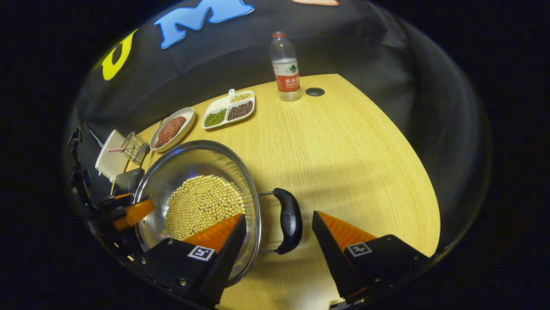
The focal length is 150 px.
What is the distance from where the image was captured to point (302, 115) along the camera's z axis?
0.301m

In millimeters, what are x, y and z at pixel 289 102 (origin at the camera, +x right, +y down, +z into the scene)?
(38, -156, 347)

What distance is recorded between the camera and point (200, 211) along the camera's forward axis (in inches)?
7.88

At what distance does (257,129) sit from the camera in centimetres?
30.2

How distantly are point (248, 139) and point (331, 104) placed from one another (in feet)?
0.722

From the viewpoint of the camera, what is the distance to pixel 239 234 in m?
0.108

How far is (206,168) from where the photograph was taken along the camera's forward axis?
0.776 ft

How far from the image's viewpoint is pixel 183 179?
242 millimetres

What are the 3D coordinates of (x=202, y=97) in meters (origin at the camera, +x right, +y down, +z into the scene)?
(-0.286, -0.259, 0.469)

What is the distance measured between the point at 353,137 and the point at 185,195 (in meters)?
0.344

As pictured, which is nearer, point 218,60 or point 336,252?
point 336,252

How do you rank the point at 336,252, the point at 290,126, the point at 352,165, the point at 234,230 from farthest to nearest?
the point at 290,126
the point at 352,165
the point at 234,230
the point at 336,252

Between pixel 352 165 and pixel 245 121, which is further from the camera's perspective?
pixel 245 121

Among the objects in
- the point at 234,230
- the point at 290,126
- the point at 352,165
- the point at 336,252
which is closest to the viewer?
the point at 336,252

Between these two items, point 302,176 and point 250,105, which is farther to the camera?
point 250,105

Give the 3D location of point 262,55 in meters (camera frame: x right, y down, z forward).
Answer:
(-0.041, -0.357, 0.344)

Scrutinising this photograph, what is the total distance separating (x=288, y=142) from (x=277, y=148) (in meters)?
0.024

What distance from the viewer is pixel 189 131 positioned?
38.0 centimetres

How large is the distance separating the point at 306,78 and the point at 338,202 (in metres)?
0.457

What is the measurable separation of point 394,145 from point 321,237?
23.5 centimetres

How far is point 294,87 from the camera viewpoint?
318mm

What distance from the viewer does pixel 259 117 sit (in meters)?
0.330

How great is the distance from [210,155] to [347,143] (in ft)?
0.769
